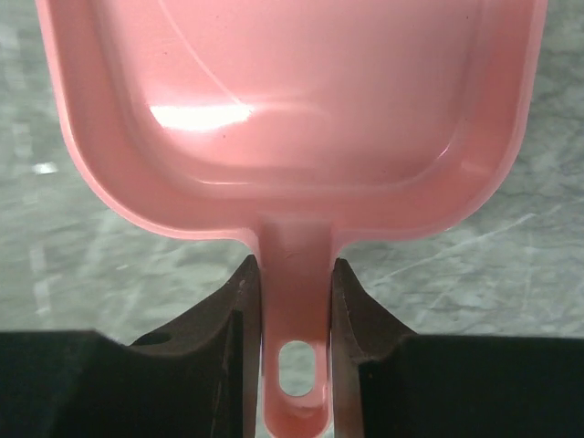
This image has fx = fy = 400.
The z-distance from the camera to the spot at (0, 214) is 20.4 centimetres.
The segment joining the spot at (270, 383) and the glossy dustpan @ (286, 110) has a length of 9.8 centimetres.
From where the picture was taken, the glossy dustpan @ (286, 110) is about 14.7 centimetres away.
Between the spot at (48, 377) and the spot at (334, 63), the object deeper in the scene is the spot at (334, 63).
